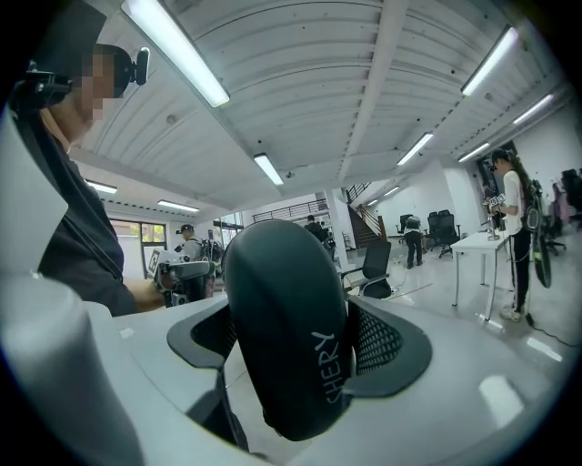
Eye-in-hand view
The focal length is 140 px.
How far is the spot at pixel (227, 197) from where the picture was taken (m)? It's roughly 4.07 metres from the lens.
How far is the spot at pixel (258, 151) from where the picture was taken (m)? It's roughly 2.35 metres from the lens.
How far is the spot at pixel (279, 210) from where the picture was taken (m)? It's roughly 6.22 metres from the lens.
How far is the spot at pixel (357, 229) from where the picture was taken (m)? It's roughly 6.22 metres from the lens.
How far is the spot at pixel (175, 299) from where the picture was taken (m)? It's roughly 0.20 metres from the lens.
